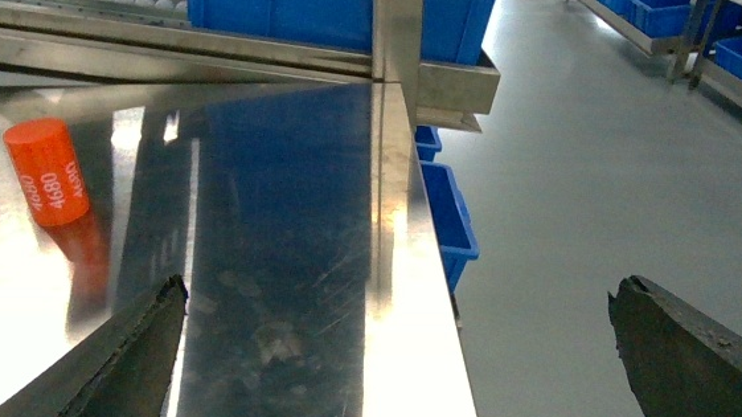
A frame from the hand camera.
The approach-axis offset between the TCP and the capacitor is 28.8 cm.
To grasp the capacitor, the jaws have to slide left.
